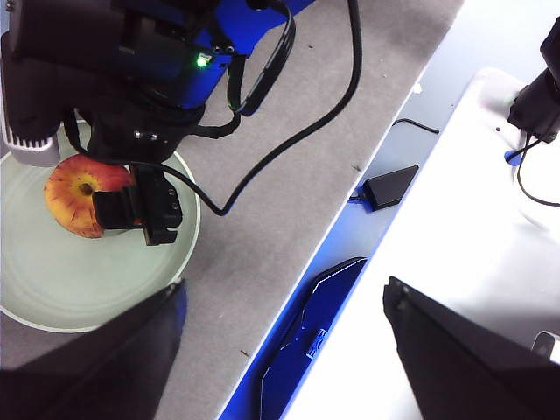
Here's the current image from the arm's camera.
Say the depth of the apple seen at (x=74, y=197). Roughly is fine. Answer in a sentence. The apple seen at (x=74, y=197) sits 33 centimetres from the camera.
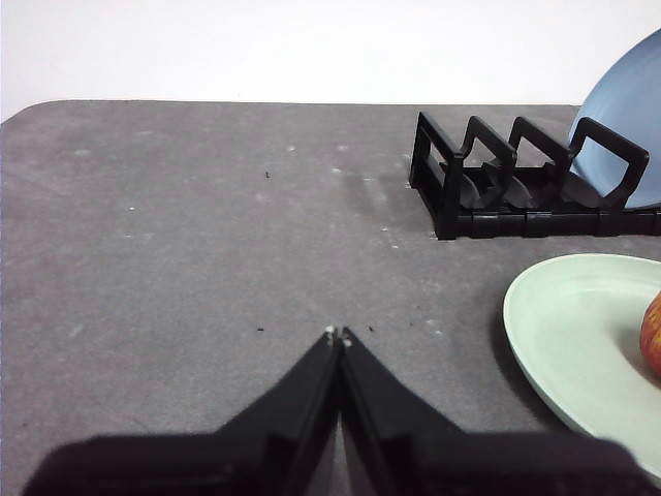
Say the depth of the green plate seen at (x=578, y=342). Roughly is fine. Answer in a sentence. The green plate seen at (x=578, y=342) sits 30 centimetres from the camera.
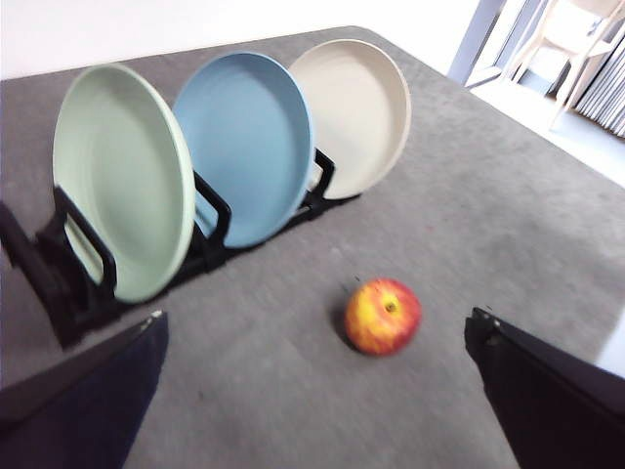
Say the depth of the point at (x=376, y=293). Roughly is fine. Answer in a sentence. The point at (x=376, y=293) sits 43 centimetres from the camera.
